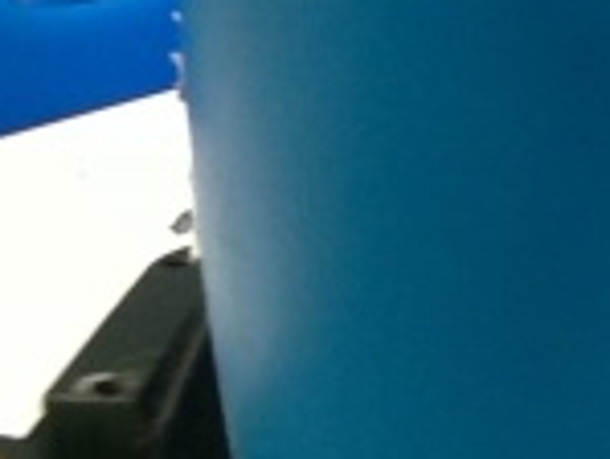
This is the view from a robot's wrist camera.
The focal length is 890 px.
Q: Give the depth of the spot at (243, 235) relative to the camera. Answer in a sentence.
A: Looking through the camera, the spot at (243, 235) is about 2.2 inches away.
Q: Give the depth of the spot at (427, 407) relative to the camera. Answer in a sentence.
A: Looking through the camera, the spot at (427, 407) is about 2.0 inches away.
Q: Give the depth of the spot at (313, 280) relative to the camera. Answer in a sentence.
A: Looking through the camera, the spot at (313, 280) is about 2.1 inches away.
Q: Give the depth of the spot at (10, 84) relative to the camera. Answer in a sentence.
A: Looking through the camera, the spot at (10, 84) is about 14.3 inches away.
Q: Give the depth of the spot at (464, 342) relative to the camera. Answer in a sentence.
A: Looking through the camera, the spot at (464, 342) is about 1.9 inches away.
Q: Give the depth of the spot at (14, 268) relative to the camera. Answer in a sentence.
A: Looking through the camera, the spot at (14, 268) is about 10.6 inches away.
